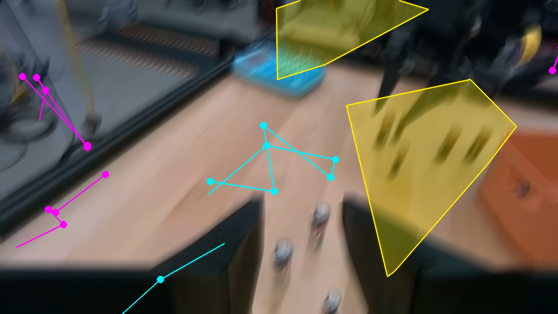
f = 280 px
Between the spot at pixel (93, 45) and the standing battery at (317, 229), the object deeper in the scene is the spot at pixel (93, 45).
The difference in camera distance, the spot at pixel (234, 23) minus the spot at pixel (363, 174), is 310 centimeters.
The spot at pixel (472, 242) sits 29 centimeters from the camera.
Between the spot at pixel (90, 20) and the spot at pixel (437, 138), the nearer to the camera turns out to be the spot at pixel (437, 138).
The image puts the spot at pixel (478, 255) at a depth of 28 centimeters.
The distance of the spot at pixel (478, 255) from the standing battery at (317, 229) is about 17 centimeters.
